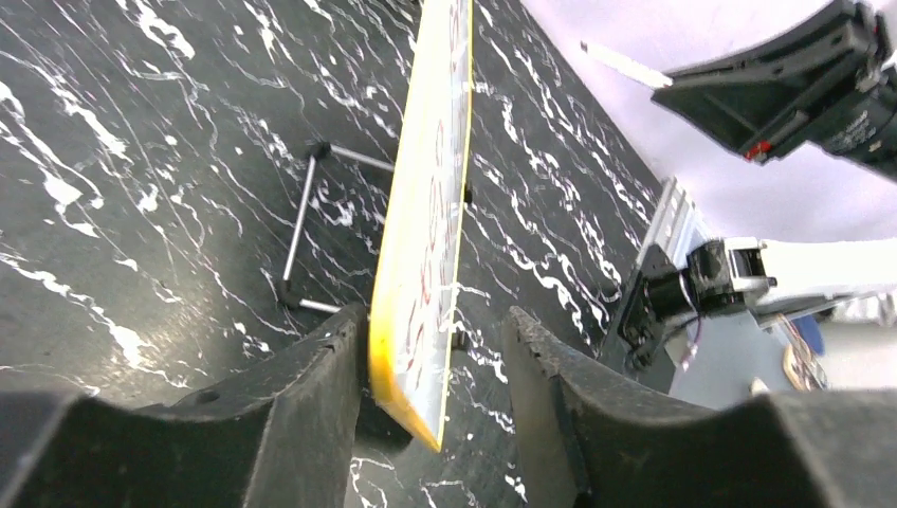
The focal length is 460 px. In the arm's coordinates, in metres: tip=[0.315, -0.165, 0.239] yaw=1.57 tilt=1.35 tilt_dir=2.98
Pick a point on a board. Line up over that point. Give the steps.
Board: pixel (400, 283)
Where the gripper would land: (417, 319)
Gap right in the picture ≈ -0.021 m
Gap up in the picture ≈ 0.002 m
Picture right, in the arm's axes = (cos(yaw), sin(yaw)) = (cos(1.57), sin(1.57)) = (0.001, 1.000)
Picture up, in the arm's axes = (-sin(yaw), cos(yaw)) = (-1.000, 0.001)
Move = gap right × picture right + gap up × picture up = -0.021 × (0.001, 1.000) + 0.002 × (-1.000, 0.001) = (-0.002, -0.021) m
Goal = tip + move = (0.315, -0.165) + (-0.002, -0.021) = (0.313, -0.186) m
Distance to move = √((-0.002)² + (-0.021)²) = 0.021 m
Lined up before moving (within 0.02 m)? 0.021 ≥ 0.02, so no
